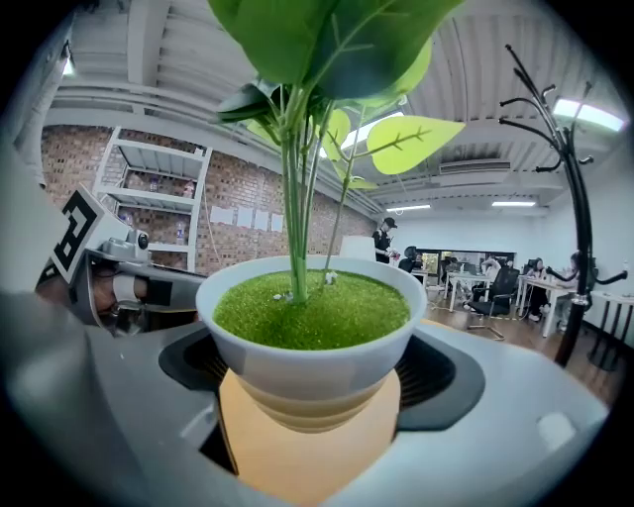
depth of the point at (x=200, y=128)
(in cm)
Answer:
141.1 cm
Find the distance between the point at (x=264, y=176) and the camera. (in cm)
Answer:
218.7 cm
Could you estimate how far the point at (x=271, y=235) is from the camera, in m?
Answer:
2.347 m
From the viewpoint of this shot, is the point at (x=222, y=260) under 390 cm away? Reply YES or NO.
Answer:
YES
